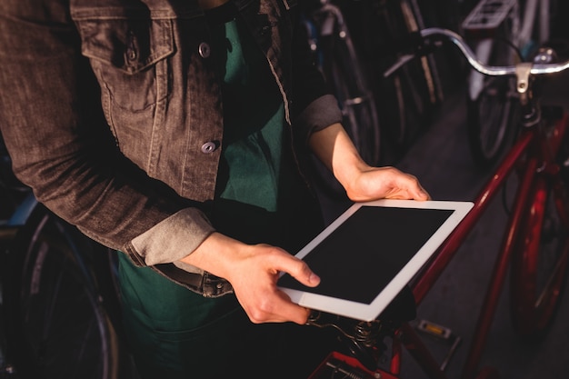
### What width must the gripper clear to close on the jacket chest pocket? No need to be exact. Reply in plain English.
The real width of the jacket chest pocket is roughly 0.11 m.

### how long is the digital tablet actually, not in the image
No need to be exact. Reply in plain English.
Taking its longest dimension, the digital tablet measures about 0.24 m.

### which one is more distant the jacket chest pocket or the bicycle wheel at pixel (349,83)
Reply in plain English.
Between the bicycle wheel at pixel (349,83) and the jacket chest pocket, the one that lies farther from the camera is the bicycle wheel.

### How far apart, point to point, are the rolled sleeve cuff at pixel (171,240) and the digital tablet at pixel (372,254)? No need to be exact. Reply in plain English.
The distance separating the rolled sleeve cuff at pixel (171,240) and the digital tablet at pixel (372,254) is roughly 0.24 m.

